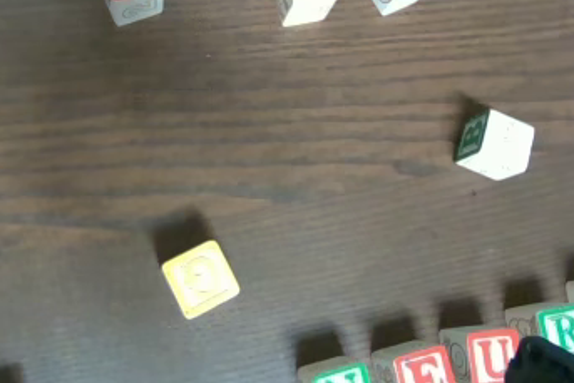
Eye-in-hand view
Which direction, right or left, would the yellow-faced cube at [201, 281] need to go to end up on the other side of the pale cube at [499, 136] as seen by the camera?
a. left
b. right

b

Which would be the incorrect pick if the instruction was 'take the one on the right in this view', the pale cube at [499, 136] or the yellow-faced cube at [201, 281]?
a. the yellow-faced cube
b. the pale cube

a

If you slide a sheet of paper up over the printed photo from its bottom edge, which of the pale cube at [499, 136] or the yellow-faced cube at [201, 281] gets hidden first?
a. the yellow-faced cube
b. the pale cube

a

